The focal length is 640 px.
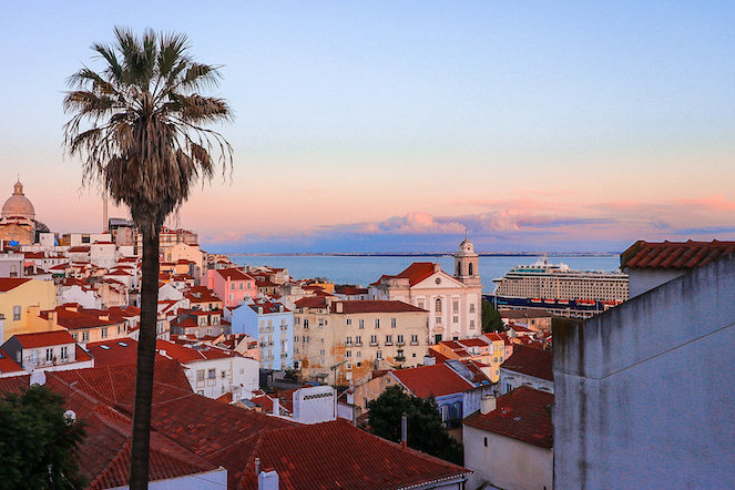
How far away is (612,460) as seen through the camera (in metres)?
6.55

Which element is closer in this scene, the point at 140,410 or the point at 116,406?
the point at 140,410

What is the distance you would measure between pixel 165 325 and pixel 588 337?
206 ft

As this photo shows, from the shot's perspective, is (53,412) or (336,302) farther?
(336,302)

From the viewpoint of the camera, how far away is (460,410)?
135 feet

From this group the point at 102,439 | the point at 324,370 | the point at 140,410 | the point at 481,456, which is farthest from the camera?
the point at 324,370

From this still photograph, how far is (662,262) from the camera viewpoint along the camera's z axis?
7.53 meters

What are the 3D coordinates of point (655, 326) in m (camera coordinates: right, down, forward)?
(2.75, 0.78, 6.28)

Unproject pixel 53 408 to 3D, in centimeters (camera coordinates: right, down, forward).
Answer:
(-591, 308, 1206)

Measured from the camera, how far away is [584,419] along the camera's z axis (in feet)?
22.1

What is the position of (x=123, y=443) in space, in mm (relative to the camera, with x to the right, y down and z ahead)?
(-5408, 4408, 14254)

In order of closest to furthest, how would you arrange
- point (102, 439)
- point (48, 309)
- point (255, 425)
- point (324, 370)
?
point (102, 439), point (255, 425), point (48, 309), point (324, 370)

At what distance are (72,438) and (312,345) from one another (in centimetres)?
6304

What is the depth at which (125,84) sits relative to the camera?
11053 mm

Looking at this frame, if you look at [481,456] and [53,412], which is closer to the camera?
[53,412]

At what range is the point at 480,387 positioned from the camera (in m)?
42.9

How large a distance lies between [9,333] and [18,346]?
14413 millimetres

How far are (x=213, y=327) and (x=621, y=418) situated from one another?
2503 inches

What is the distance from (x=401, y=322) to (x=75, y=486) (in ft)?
226

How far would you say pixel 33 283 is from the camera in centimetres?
5263

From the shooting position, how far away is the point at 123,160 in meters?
10.9

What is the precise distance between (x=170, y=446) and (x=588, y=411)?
11.8m

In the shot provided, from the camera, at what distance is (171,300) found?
7303 cm
